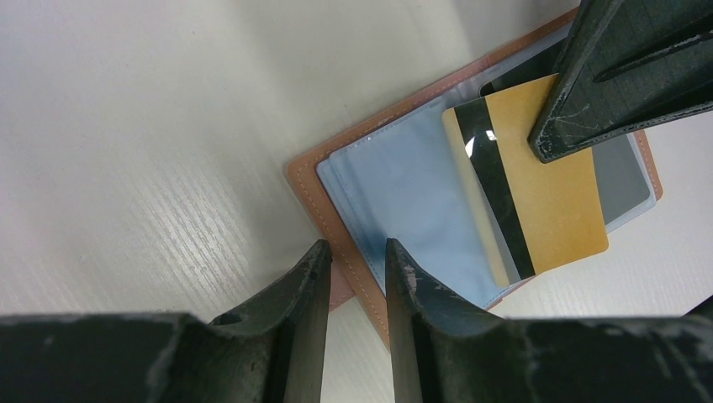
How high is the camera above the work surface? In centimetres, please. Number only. 15.1
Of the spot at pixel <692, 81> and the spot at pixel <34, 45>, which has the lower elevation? spot at pixel <34, 45>
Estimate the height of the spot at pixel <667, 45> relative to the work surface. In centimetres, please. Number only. 6.1
